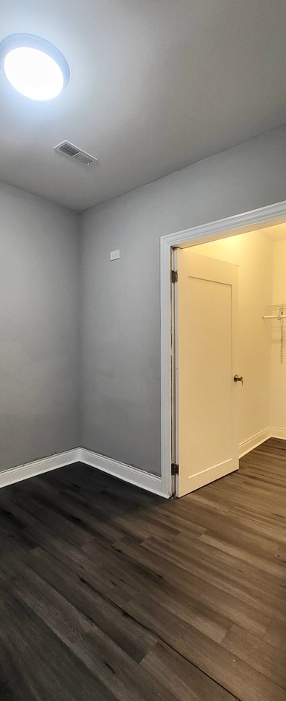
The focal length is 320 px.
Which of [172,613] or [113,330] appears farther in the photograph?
[113,330]

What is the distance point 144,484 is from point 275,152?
2.70 metres

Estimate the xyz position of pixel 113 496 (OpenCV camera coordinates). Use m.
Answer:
(-0.25, 1.23, 2.69)

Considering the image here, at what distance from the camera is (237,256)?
365cm

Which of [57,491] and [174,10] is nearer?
[174,10]

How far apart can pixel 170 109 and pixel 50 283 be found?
73.5 inches

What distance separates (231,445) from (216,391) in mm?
618

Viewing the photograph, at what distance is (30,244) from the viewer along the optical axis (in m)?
3.02

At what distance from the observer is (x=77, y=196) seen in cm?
306

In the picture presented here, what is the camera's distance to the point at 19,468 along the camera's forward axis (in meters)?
2.96

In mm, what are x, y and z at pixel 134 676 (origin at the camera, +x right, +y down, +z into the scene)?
(-33, 1253, 1227)

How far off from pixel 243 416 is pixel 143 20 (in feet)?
11.5

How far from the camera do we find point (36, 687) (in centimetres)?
118

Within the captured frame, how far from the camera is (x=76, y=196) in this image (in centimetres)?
304

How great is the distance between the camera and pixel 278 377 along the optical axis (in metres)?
4.54

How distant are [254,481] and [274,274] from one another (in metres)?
2.95

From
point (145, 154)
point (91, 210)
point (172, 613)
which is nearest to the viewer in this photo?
point (172, 613)

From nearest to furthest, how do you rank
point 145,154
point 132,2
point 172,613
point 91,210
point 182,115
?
point 132,2 < point 172,613 < point 182,115 < point 145,154 < point 91,210

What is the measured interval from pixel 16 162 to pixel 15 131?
430mm

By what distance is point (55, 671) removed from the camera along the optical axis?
1239 millimetres

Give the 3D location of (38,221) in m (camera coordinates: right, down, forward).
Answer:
(-1.01, -1.25, 3.08)

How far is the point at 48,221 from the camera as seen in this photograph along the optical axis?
124 inches
